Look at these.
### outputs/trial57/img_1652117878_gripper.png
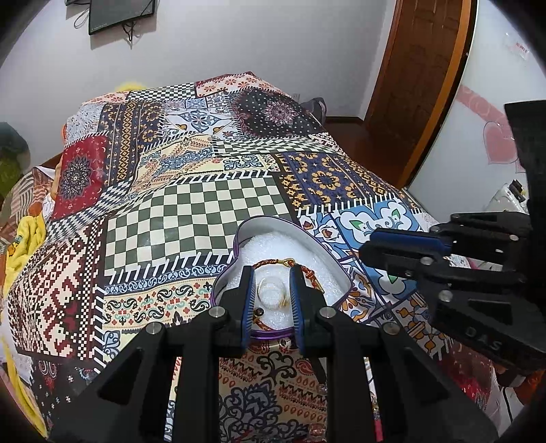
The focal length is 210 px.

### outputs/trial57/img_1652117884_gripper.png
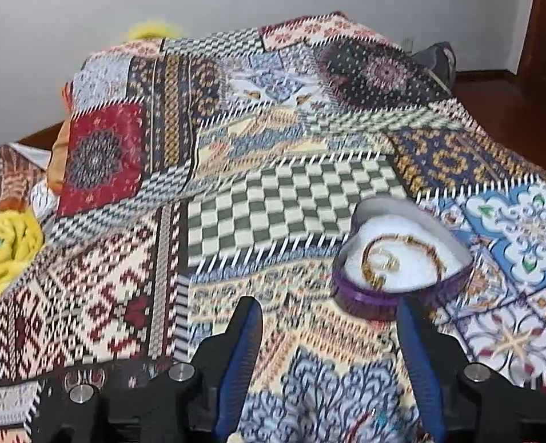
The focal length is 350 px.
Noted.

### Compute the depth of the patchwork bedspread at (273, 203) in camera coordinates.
31.0 centimeters

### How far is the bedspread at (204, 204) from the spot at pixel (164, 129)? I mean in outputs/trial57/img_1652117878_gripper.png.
32.5 centimeters

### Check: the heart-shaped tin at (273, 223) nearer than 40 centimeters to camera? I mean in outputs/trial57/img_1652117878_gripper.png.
yep

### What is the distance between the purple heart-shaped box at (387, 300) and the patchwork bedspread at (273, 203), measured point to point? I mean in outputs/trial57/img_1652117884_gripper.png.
14.1 centimeters

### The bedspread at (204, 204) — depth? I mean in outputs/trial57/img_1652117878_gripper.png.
21.4 centimeters

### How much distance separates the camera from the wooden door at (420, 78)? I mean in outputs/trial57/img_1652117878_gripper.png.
110.8 centimeters

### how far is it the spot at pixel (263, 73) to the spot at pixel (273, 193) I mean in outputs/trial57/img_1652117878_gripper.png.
139.7 centimeters

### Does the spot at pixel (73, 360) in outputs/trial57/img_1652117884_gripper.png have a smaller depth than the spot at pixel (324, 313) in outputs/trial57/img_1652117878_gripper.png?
nope

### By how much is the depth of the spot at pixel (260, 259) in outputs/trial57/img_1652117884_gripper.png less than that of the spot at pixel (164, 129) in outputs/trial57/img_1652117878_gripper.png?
12.6 centimeters

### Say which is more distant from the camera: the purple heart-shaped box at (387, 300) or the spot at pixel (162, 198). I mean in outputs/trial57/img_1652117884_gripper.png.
the spot at pixel (162, 198)

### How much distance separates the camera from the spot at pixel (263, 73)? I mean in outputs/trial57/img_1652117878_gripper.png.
121.5 centimeters

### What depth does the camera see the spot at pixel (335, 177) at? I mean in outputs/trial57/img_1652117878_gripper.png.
29.1 centimeters

